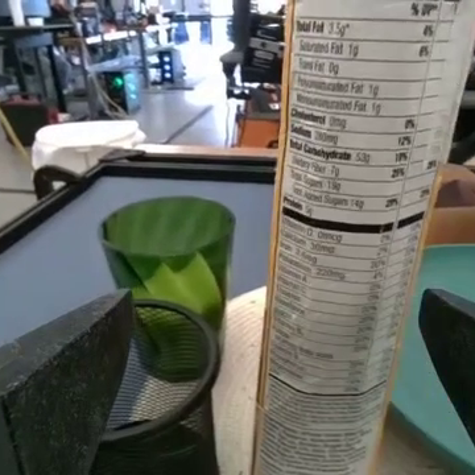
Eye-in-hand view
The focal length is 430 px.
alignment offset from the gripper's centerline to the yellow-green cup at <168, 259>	left: 5.5 centimeters; down: 4.5 centimeters
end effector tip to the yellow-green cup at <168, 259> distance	16.3 centimeters
